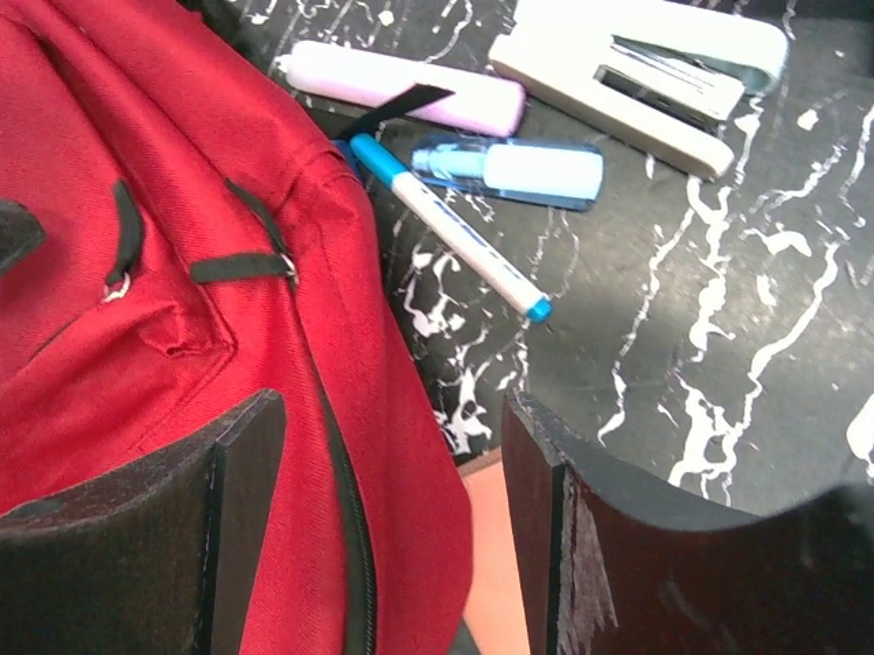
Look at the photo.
Sweeping your eyes across from the left edge, would the red bag located at [26, 101] be seen before or after the midpoint? before
Working rightmost-first in the camera view, which should be grasped before the other, the pink highlighter located at [353, 75] or the black strap located at [131, 228]? the pink highlighter
If this photo were printed as a transparency, would the red bag located at [26, 101] appear on the right or left when viewed face-up? left
If something is placed just right of the pen located at [437, 214] in the picture, is it on the side of the pen located at [437, 214] that faces the black strap located at [131, 228]? no
